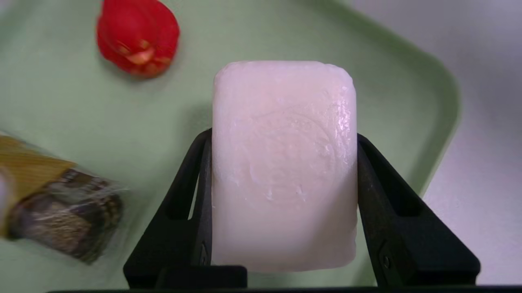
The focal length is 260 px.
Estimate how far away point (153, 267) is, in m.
0.070
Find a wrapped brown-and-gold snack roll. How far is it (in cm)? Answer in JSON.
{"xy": [65, 220], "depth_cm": 12.0}
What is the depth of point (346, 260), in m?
0.111
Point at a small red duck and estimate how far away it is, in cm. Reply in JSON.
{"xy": [138, 37], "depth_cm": 12.7}
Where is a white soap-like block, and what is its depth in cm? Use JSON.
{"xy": [283, 162], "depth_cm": 11.0}
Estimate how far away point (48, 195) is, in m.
0.123
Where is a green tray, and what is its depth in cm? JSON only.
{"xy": [387, 81], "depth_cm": 17.0}
